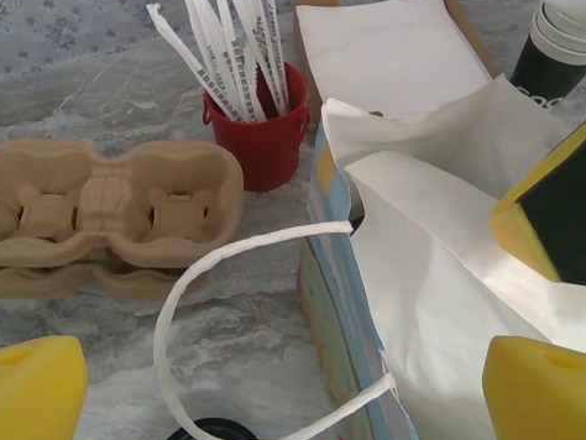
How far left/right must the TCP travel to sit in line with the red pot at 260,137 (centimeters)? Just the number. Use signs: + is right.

-2.1

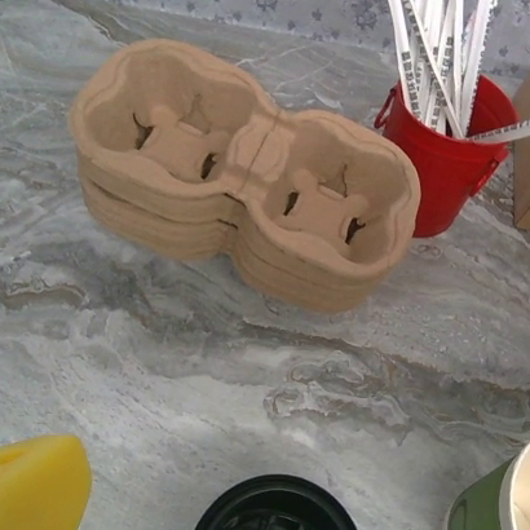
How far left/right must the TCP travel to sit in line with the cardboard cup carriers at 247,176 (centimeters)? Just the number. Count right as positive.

-5.5

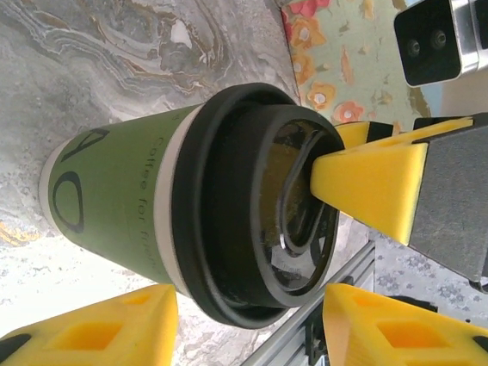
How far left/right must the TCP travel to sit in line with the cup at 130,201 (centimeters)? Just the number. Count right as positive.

-3.6

